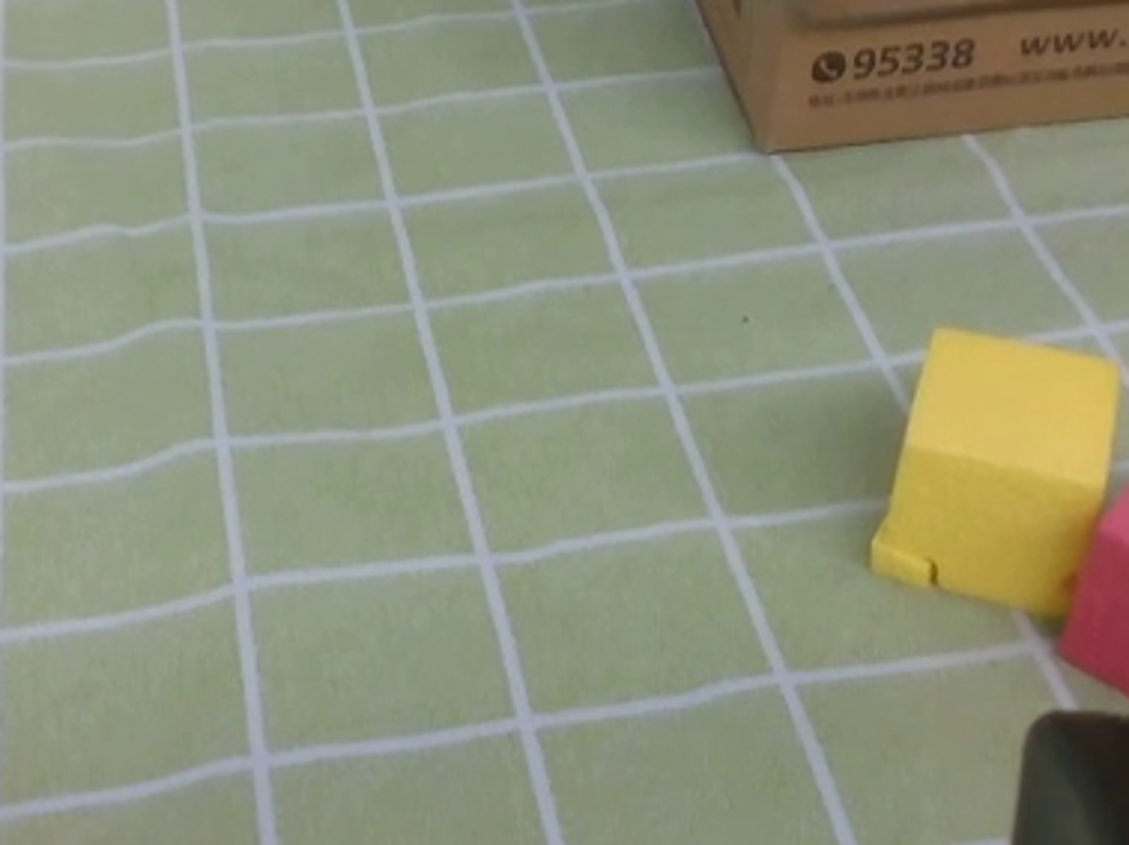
the yellow cube at [999, 497] width, estimated (cm): 4
object length the yellow cube at [999, 497] (cm): 5
